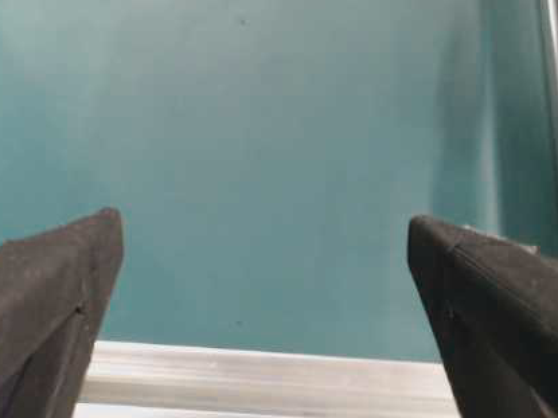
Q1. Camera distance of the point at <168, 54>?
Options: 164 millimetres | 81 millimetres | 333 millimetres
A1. 333 millimetres

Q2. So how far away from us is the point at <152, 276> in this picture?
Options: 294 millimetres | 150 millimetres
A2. 294 millimetres

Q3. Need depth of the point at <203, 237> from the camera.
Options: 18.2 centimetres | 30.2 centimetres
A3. 30.2 centimetres

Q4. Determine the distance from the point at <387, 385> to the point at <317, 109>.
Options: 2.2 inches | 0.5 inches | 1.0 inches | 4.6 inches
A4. 4.6 inches

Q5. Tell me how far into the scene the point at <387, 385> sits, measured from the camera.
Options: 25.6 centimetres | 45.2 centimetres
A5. 25.6 centimetres

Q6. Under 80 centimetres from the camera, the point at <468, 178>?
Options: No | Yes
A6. Yes

